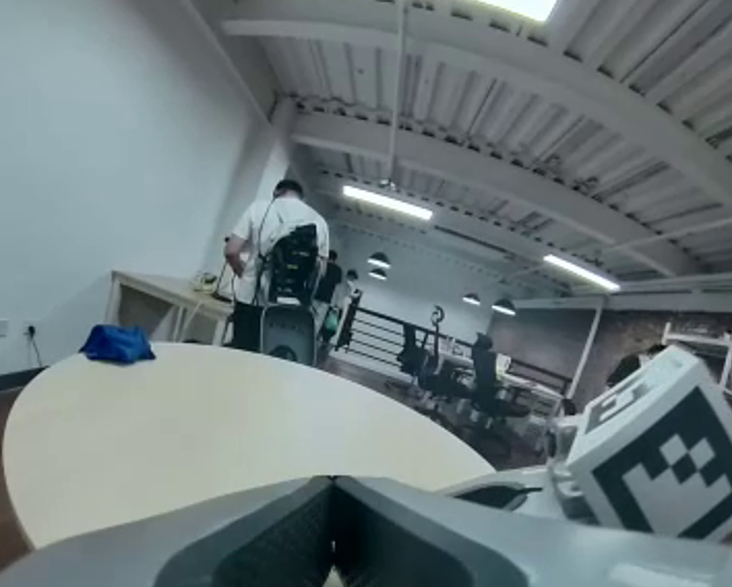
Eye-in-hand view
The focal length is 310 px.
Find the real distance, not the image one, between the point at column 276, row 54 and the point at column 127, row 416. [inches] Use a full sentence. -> The segment joining the point at column 276, row 54 and the point at column 127, row 416 has a length of 121.9 inches.
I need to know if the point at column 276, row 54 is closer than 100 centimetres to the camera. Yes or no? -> no
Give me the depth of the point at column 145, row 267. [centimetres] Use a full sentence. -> Measured from the camera, the point at column 145, row 267 is 196.7 centimetres away.
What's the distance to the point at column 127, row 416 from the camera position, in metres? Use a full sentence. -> The point at column 127, row 416 lies at roughly 0.368 metres from the camera.
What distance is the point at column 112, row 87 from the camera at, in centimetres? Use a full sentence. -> The camera sees the point at column 112, row 87 at a depth of 124.9 centimetres.
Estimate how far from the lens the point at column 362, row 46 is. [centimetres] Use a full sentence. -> The point at column 362, row 46 lies at roughly 209.7 centimetres from the camera.
